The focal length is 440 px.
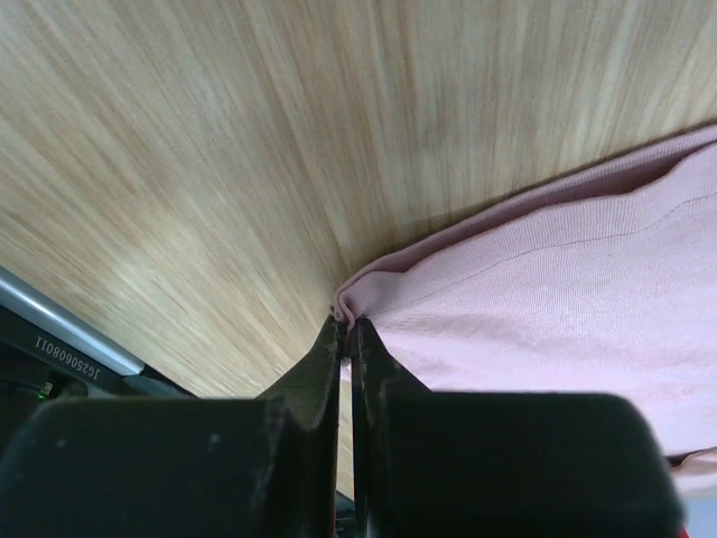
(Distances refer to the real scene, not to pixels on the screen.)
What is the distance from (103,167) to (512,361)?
17.2 cm

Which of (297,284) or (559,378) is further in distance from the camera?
(559,378)

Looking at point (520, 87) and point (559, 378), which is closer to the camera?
point (520, 87)

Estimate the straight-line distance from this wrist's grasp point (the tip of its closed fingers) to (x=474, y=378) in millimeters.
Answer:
91

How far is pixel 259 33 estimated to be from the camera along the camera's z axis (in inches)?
3.17

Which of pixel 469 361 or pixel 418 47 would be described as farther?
pixel 469 361

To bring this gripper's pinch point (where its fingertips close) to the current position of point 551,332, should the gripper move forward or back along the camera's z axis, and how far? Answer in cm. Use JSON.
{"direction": "forward", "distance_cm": 2.7}

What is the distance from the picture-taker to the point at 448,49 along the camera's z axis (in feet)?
0.280

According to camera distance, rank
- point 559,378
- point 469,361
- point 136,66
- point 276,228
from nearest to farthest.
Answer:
point 136,66, point 276,228, point 469,361, point 559,378

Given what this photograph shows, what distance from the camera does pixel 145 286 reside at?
0.142 metres

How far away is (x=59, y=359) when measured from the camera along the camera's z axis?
0.166 m

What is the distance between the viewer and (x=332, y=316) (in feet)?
0.503

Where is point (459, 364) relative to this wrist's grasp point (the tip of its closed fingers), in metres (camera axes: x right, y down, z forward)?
(0.048, 0.023, 0.045)

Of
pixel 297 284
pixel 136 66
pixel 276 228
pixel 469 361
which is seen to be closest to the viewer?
pixel 136 66

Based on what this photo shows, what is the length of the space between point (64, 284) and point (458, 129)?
128 millimetres

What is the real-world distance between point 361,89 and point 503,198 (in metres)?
0.052

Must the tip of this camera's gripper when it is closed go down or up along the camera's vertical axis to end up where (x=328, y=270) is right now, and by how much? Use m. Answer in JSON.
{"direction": "up", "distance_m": 0.018}

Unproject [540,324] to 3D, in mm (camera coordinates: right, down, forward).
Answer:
(70, 21, 170)

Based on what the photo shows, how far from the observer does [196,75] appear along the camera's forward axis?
8.6 cm

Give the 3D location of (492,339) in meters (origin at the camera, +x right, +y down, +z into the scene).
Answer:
(0.053, 0.027, 0.177)

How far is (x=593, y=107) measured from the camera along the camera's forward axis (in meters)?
0.098

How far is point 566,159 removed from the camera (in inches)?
4.32

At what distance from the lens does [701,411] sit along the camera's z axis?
0.284m

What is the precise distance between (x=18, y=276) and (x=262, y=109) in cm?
10.0

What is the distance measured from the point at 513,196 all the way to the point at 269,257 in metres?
0.073

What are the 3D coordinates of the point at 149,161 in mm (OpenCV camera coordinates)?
(-49, -26, 103)

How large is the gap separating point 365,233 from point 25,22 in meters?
0.086
